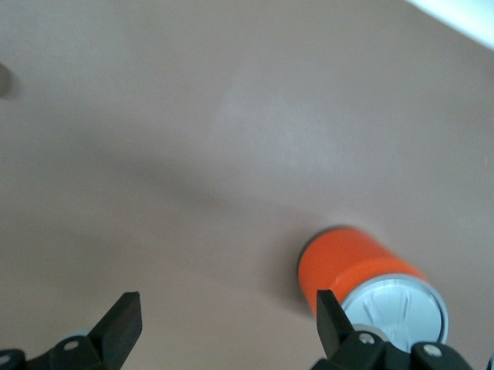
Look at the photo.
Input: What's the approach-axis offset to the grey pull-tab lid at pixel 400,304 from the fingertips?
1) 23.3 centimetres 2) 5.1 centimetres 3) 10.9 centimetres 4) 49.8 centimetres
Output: 1) 23.3 centimetres
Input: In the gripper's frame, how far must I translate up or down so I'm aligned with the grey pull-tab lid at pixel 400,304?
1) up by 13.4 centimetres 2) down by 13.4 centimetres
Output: 2) down by 13.4 centimetres
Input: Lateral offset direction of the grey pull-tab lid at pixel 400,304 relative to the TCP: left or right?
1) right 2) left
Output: 1) right
